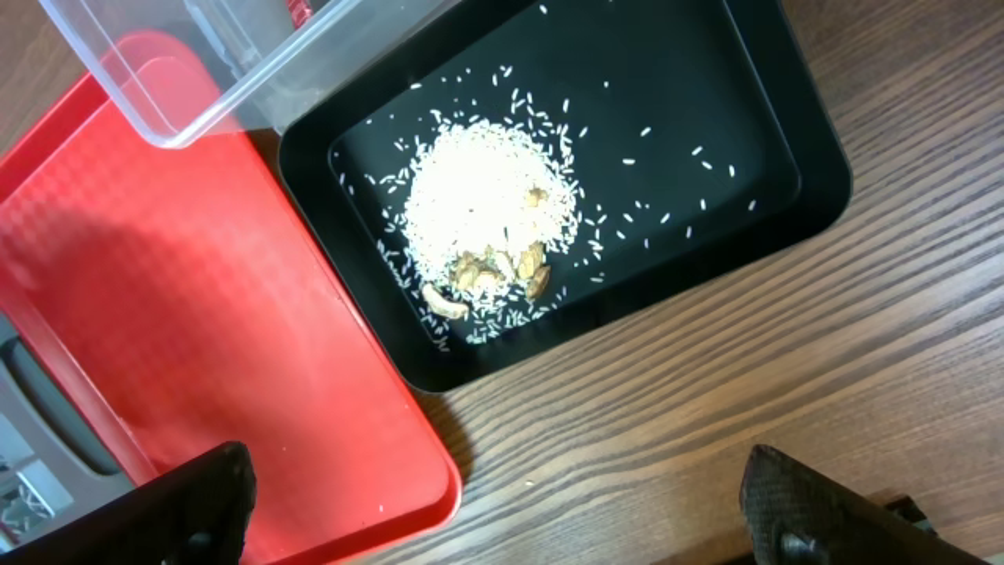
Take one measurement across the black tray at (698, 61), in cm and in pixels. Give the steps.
True size ≈ 27.8 cm
Opposite edges: (325, 252), (798, 50)
Apparent size = √((798 - 325)² + (252 - 50)²) = 514 px
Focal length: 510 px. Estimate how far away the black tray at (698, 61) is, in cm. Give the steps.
Depth = focal length · true size / apparent size = 510 · 27.8 / 514 = 27.6 cm
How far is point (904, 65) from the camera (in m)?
0.252
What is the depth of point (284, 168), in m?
0.303
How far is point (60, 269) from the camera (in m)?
0.415
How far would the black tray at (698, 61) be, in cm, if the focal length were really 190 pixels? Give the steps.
Depth = focal length · true size / apparent size = 190 · 27.8 / 514 = 10.3 cm
